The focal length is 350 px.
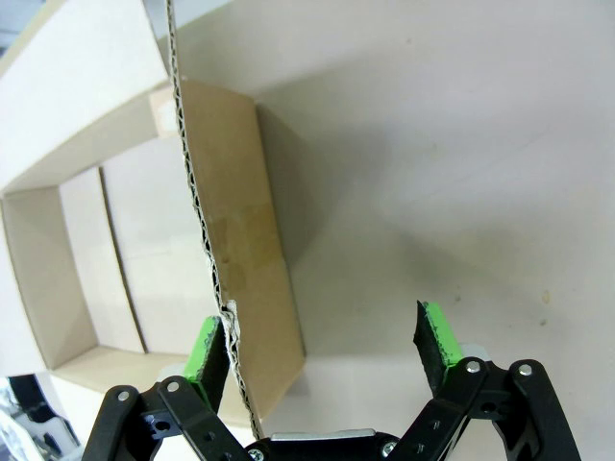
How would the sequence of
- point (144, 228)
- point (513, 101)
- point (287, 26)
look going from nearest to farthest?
point (513, 101) < point (287, 26) < point (144, 228)

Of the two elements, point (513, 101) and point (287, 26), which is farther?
point (287, 26)

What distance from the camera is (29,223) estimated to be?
1.233 ft

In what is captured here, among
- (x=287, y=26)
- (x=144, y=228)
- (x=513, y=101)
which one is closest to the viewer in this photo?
(x=513, y=101)

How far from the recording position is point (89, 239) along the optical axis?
0.405 meters

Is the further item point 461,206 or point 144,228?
point 144,228

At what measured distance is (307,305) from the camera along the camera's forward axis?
1.017ft

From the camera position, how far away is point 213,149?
0.214 meters

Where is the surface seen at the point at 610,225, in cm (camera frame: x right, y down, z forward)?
(24.0, -1.0, 20.2)

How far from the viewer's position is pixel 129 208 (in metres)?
0.365

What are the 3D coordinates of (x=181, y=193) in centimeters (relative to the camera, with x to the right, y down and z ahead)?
(-12.7, -4.5, 33.4)

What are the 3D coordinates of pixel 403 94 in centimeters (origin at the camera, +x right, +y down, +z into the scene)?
(7.3, -11.0, 24.7)

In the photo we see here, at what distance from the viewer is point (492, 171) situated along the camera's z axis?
234 mm

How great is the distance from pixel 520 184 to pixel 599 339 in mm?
158

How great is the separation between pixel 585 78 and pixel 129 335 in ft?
1.847

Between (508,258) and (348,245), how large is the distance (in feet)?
0.429

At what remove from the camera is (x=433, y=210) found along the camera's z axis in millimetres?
256

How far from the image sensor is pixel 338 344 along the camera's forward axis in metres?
0.306

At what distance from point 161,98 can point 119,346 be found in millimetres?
361

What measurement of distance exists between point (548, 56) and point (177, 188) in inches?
14.03

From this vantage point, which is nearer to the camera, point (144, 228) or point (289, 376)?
point (289, 376)

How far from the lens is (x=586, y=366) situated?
0.225 meters

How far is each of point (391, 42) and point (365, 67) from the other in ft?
0.098
